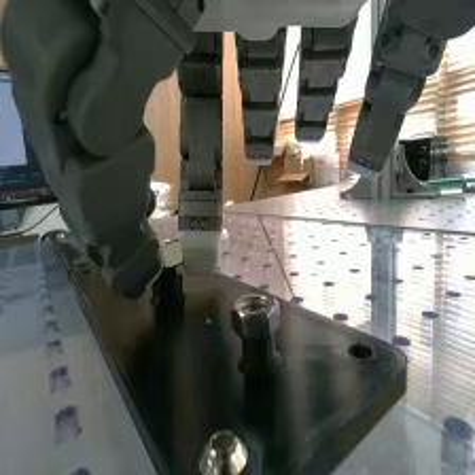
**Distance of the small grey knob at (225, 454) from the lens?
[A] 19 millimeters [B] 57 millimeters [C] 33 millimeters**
[B]

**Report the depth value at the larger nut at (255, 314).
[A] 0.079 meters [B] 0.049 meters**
[A]

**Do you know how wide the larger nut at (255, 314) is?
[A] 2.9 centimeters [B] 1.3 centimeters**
[B]

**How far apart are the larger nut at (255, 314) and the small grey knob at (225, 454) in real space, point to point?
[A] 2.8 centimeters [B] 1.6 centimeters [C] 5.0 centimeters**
[A]

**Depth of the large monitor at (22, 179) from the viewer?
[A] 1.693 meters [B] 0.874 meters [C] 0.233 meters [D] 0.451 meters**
[B]

